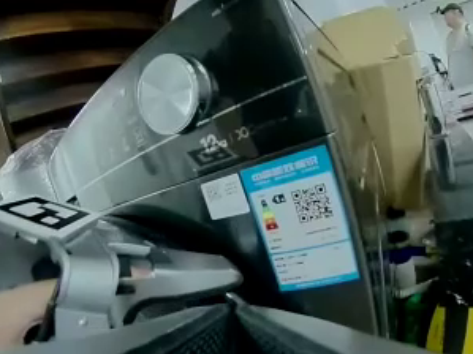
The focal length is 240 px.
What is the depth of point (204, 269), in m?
0.163
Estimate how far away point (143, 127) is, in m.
0.215
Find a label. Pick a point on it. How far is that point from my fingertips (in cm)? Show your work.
Where the fingertips would meet: at (224, 298), depth ≈ 10.7 cm
Label: at (293, 207), depth ≈ 17.1 cm
Ahead = object depth - fingertip depth = 17.1 - 10.7 = 6.4 cm
Right of the fingertips ≈ 4.7 cm
Down from the fingertips ≈ -3.7 cm
Total distance = √(ahead² + right² + down²) = √(6.4² + 4.7² + (-3.7)²) = 8.8 cm
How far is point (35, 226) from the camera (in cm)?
11.3
